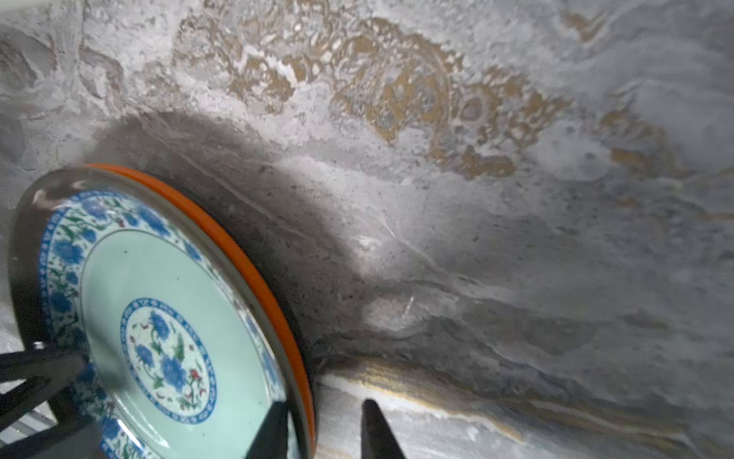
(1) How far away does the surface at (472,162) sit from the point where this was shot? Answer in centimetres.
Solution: Approx. 9.6 cm
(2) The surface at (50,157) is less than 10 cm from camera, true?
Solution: No
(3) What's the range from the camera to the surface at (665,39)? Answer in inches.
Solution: Approx. 3.2 in
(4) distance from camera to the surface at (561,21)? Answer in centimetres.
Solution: Approx. 8.5 cm
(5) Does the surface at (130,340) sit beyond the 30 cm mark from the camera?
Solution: No
